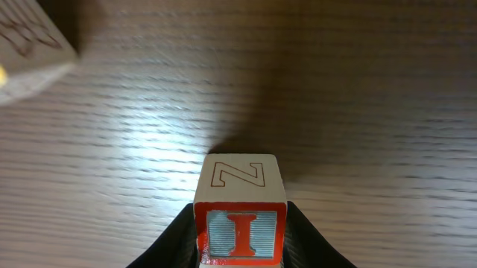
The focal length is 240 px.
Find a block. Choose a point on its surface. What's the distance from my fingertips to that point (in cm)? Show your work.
Where the fingertips would meet: at (235, 221), depth ≈ 9.5 cm
Block: at (241, 198), depth ≈ 7.7 cm
Ahead = object depth - fingertip depth = 7.7 - 9.5 = -1.8 cm
Right of the fingertips ≈ 0.2 cm
Down from the fingertips ≈ -1.4 cm
Distance = sqrt(ahead^2 + right^2 + down^2) = sqrt((-1.8)^2 + 0.2^2 + (-1.4)^2) = 2.3 cm
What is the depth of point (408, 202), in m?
0.109
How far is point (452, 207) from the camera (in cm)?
10.8
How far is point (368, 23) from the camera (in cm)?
8.0
